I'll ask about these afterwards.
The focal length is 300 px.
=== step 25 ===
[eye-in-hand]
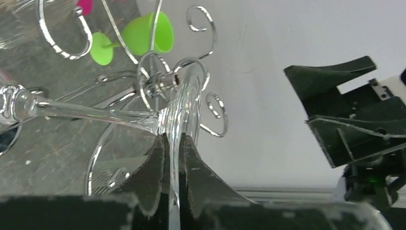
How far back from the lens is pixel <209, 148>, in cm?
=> 98.3 centimeters
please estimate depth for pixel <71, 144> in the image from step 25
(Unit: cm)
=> 54.7 centimeters
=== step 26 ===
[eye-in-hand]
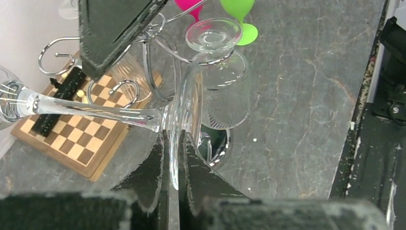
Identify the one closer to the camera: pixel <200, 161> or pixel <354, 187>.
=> Pixel <200, 161>
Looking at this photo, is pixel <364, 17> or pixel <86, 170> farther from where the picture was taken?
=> Pixel <364, 17>
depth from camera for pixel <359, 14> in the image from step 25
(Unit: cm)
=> 67.7 centimeters
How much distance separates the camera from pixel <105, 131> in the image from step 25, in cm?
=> 63.2 centimeters
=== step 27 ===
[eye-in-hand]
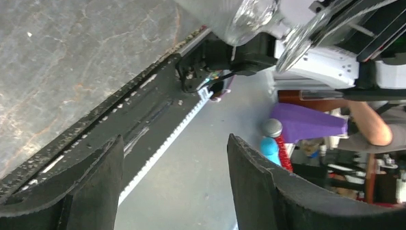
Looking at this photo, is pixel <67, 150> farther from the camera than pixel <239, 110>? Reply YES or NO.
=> NO
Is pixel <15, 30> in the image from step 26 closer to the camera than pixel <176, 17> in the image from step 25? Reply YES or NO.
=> YES
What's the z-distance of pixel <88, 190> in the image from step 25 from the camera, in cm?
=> 57.1 centimeters
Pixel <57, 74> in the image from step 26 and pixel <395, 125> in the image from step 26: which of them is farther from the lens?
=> Pixel <57, 74> in the image from step 26
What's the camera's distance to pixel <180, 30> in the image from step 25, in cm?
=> 83.5 centimeters
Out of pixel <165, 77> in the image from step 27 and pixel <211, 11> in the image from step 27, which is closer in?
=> Pixel <211, 11> in the image from step 27
